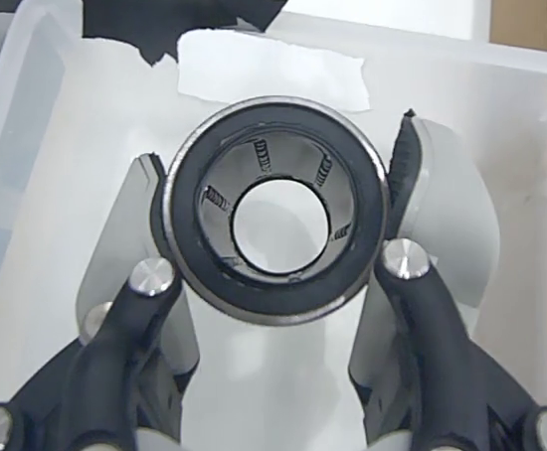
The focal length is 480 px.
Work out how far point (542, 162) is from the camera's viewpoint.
about 0.169 metres

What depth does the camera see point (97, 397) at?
about 0.073 metres

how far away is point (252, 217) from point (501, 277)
about 0.115 metres

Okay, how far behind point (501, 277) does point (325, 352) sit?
about 0.030 metres

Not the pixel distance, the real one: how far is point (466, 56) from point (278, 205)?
about 0.118 metres

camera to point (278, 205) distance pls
about 0.235 metres

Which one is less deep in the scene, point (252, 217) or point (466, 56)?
point (466, 56)

